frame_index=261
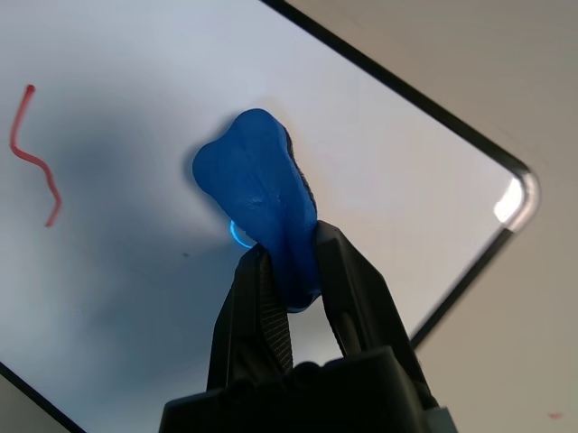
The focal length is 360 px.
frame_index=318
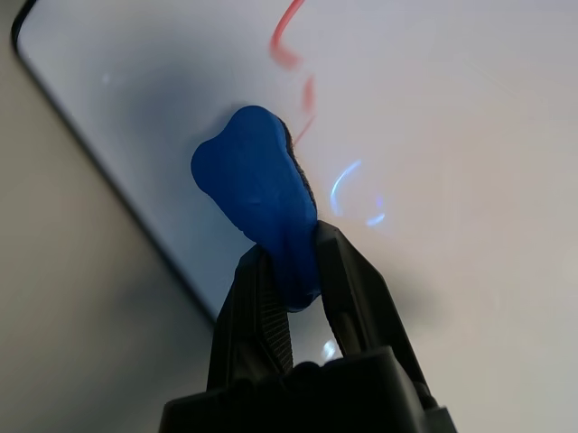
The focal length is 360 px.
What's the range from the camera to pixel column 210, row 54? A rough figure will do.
145 millimetres.
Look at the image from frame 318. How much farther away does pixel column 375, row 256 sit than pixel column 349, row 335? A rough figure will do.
62 millimetres.
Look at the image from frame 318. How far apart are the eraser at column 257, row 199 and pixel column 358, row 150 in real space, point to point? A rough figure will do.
46 millimetres.
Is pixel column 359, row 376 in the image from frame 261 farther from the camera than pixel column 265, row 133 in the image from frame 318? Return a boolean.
False
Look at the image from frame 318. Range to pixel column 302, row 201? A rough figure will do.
121 millimetres.
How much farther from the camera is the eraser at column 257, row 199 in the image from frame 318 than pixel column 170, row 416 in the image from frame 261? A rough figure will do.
54 millimetres.
